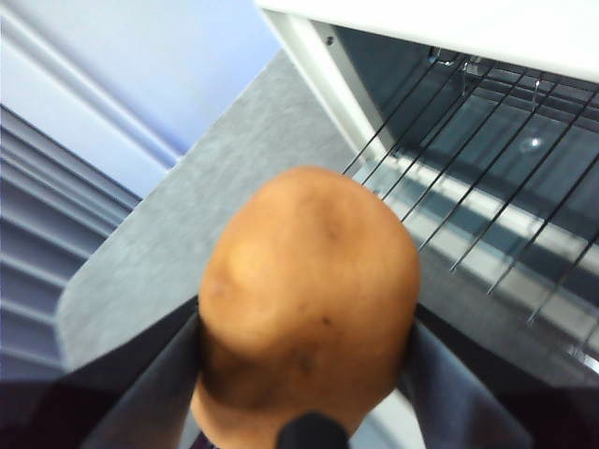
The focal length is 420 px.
Check which of point (123,87) and point (238,405) is farther from the camera.
[A] point (238,405) [B] point (123,87)
B
Check which of the orange-brown potato at pixel (309,291) and point (372,137) is farther from the camera.
[A] point (372,137) [B] the orange-brown potato at pixel (309,291)
A
Check which of point (25,142) and point (423,360) is farther from the camera.
[A] point (25,142) [B] point (423,360)
A
Check which of point (20,105) and point (504,425) is farther from the camera.
[A] point (504,425) [B] point (20,105)
B
